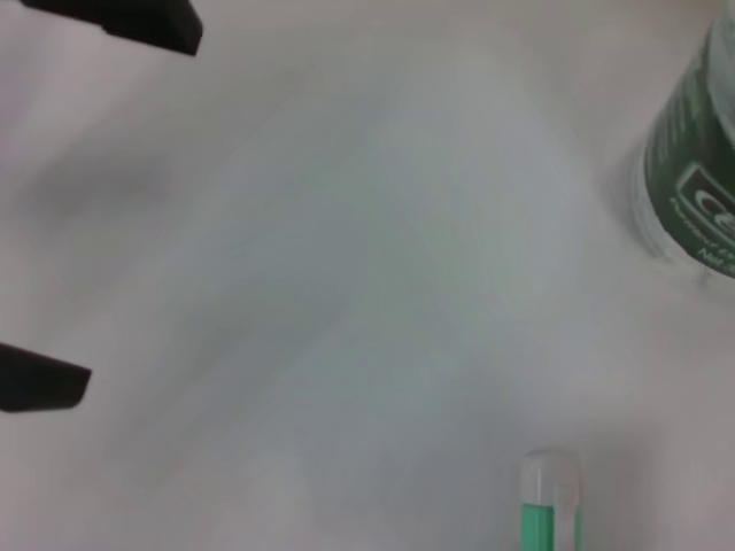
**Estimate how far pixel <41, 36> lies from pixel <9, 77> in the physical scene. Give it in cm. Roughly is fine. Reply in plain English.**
As the crow flies, pixel <9, 77> to pixel <41, 36> is 2 centimeters.

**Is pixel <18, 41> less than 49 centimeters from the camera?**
yes

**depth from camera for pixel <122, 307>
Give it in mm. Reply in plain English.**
Along the camera's viewing axis, pixel <122, 307> is 221 millimeters out.

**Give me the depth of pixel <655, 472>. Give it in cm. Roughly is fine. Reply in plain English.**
Measured from the camera, pixel <655, 472> is 19 centimeters away.

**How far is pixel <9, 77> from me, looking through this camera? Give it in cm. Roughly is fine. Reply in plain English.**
From the viewpoint of this photo, pixel <9, 77> is 25 centimeters away.

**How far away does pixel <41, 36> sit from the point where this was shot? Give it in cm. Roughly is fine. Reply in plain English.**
The depth of pixel <41, 36> is 25 centimeters.

